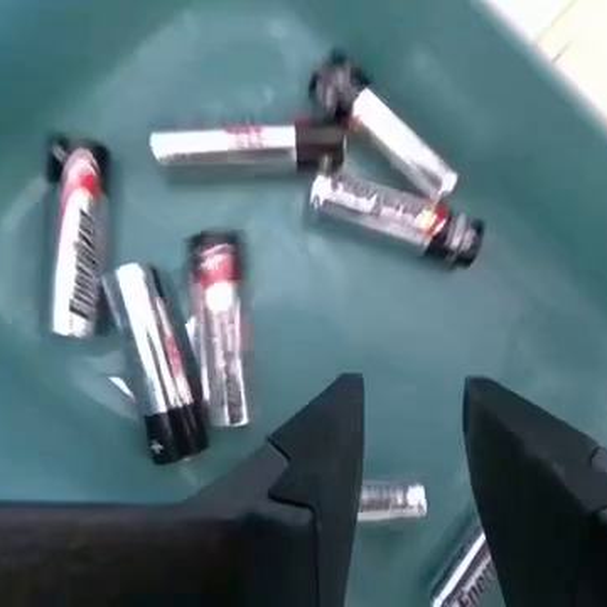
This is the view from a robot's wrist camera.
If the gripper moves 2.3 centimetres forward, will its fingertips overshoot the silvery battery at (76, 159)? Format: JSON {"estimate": false}
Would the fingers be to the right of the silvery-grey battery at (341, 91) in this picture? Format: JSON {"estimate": true}
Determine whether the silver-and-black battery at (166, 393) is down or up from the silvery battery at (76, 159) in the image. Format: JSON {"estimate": "down"}
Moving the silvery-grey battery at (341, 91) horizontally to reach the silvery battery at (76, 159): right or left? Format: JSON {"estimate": "left"}
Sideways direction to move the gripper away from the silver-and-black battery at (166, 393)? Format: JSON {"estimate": "right"}
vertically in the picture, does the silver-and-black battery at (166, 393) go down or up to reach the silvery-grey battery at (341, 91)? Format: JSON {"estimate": "up"}
